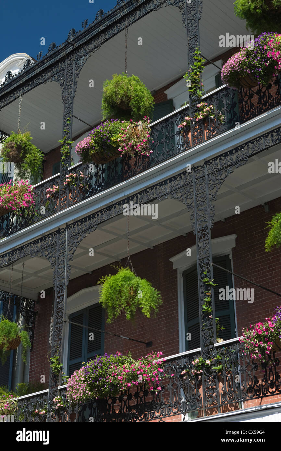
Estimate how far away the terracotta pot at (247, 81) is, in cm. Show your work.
Edges: (239, 82), (257, 82)
Physical size ≈ 26.2 cm
Size in the image = 257 - 239 = 18 px
Focal length ≈ 610 px
Depth = focal length * physical size / size in the image = 610 * 26.2 / 18 = 887.9 cm
